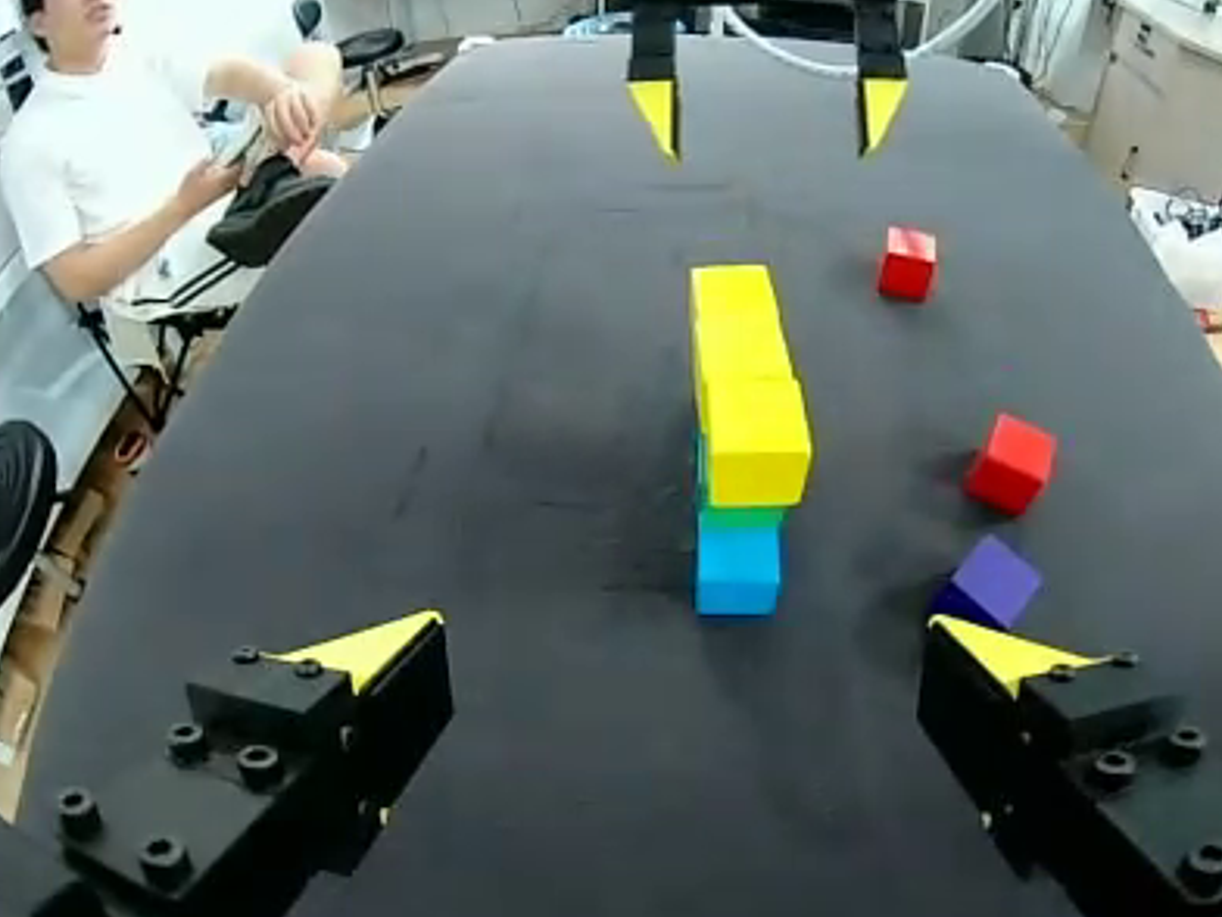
Which side of the purple cube seen at (995, 587), right or left as the camera sees it, would you poke so that it slides farther from the blue cube seen at (737, 575)?
left
To make the purple cube seen at (995, 587)'s bounding box enclose the blue cube seen at (737, 575) as well, do you extend it on the right or left side?
left
If a detector's box for the red cube seen at (1014, 463) landed squarely on the centred yellow cube seen at (752, 419), is the box displaced to the right or left of where it belongs?
left
If this photo were mirrored left-to-right, would the centred yellow cube seen at (752, 419) then appear to the right of the red cube seen at (1014, 463)?
yes
